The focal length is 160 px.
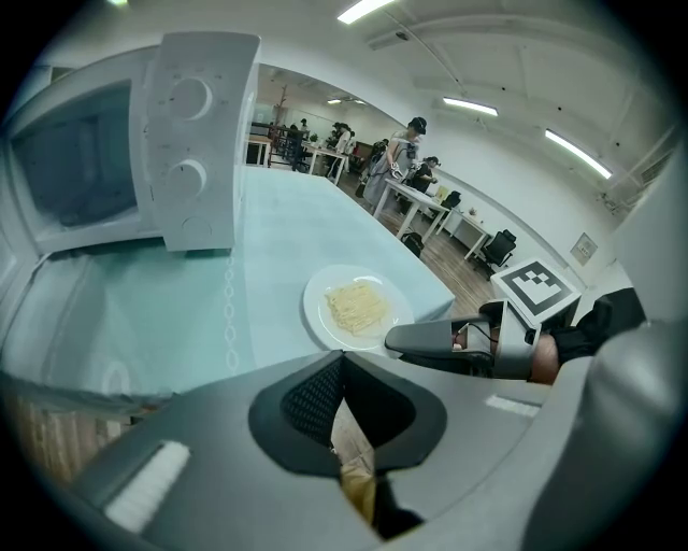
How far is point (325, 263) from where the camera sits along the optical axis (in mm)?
263

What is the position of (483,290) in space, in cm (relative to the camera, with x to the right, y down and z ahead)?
(253.8, 33.7, 239.1)

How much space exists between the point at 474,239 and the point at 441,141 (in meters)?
3.029

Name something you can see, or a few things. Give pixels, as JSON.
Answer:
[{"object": "boxy white microwave", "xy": [129, 150]}]

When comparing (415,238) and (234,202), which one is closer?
(234,202)

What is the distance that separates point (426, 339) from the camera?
0.461ft

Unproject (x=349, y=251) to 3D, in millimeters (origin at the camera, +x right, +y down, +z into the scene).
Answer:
(14, -39, 315)

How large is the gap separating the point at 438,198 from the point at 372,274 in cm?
228.0

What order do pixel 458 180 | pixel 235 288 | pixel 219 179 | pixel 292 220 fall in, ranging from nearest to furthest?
pixel 219 179 → pixel 235 288 → pixel 292 220 → pixel 458 180

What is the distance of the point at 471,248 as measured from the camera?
3704mm

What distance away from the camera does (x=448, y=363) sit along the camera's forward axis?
12.6cm

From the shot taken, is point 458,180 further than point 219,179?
Yes

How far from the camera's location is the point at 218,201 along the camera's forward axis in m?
0.147

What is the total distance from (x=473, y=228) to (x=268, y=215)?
498.5cm

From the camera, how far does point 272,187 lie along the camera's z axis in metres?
0.461

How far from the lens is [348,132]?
3232 millimetres

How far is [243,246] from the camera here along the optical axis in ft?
0.747
